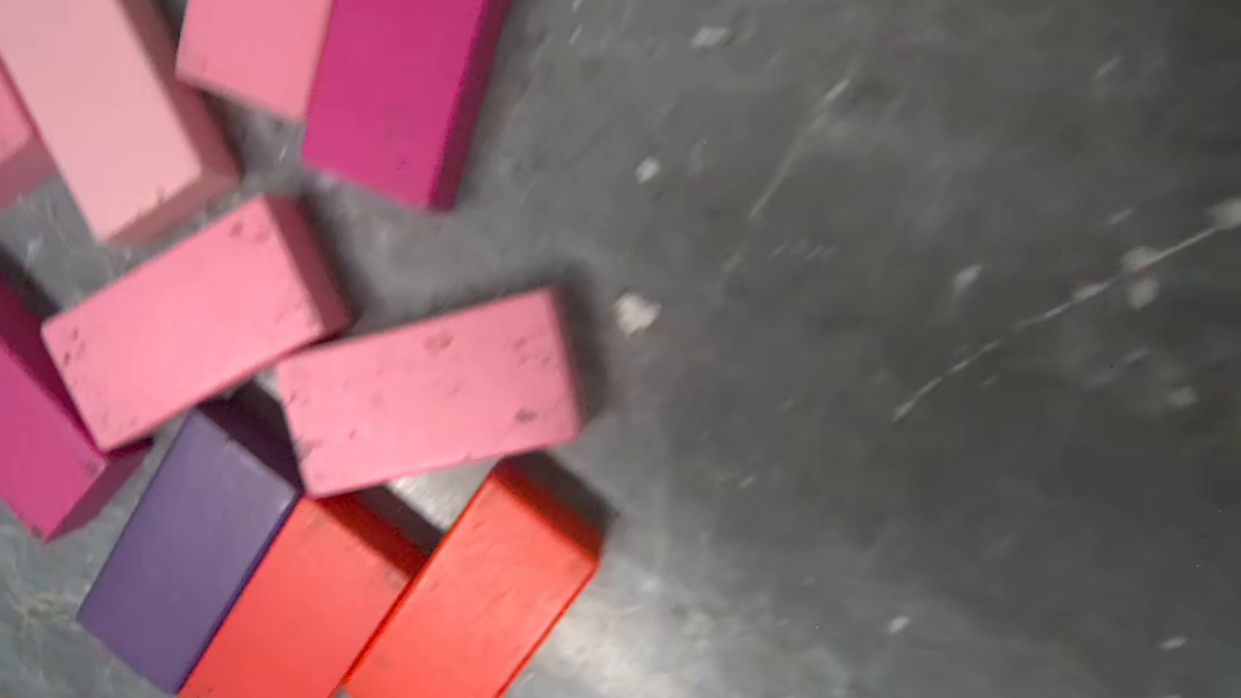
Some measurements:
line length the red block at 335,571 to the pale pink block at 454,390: 47 millimetres
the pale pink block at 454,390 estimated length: 61 millimetres
